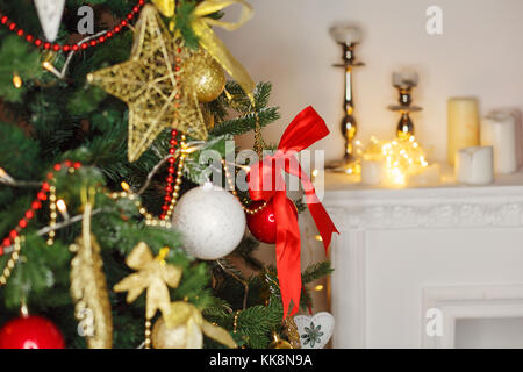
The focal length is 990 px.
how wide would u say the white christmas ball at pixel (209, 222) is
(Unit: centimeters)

The white christmas ball at pixel (209, 222): about 8.3 centimeters.

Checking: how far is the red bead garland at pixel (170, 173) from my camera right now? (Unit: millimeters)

1130 millimeters.

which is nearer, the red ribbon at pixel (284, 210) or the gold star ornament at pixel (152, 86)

the gold star ornament

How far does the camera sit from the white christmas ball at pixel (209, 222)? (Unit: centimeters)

It's roughly 110.1 centimeters from the lens.

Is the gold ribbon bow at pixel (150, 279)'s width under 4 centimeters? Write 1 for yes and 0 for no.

0

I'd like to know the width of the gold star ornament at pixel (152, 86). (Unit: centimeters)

Around 13.6 centimeters, I'd say.

